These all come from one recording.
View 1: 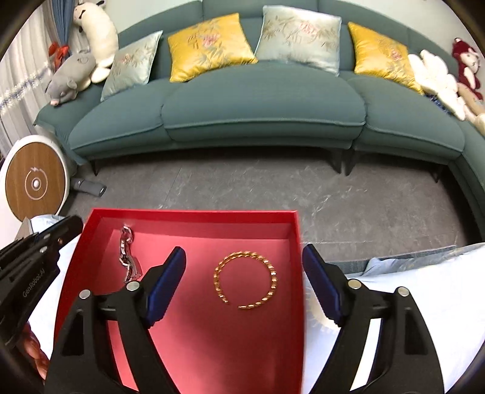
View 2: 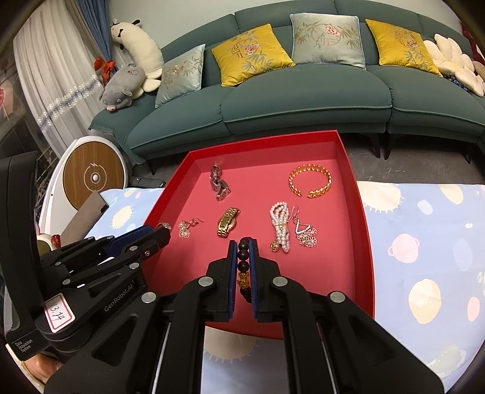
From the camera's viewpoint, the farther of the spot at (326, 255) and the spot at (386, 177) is the spot at (386, 177).
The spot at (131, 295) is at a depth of 8.5 cm.
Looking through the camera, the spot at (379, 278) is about 12.6 cm away.
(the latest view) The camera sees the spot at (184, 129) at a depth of 80.3 cm.
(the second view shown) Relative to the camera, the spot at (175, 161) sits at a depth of 128.5 cm.
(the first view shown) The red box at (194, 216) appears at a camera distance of 16.9 cm.
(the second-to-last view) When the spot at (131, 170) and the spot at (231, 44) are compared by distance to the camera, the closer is the spot at (231, 44).
